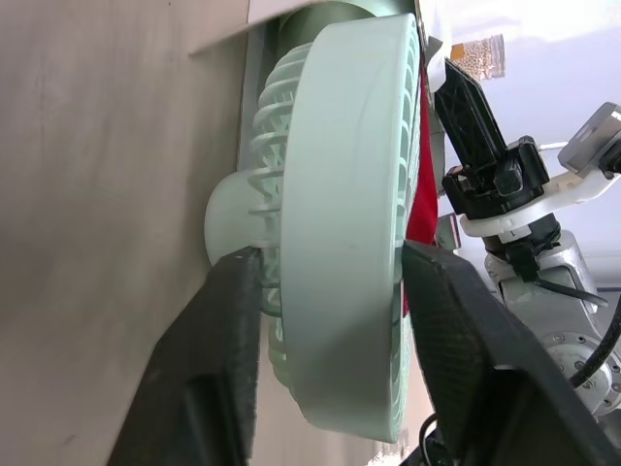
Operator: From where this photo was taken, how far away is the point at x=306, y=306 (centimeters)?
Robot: 8 centimeters
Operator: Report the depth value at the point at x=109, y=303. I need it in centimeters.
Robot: 11 centimeters
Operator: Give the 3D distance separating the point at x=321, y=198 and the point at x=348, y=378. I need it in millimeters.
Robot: 41 millimeters
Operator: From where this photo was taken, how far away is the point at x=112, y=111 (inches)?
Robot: 4 inches
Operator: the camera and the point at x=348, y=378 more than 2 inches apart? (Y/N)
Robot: Y
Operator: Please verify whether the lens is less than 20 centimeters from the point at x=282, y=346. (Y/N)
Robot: Y
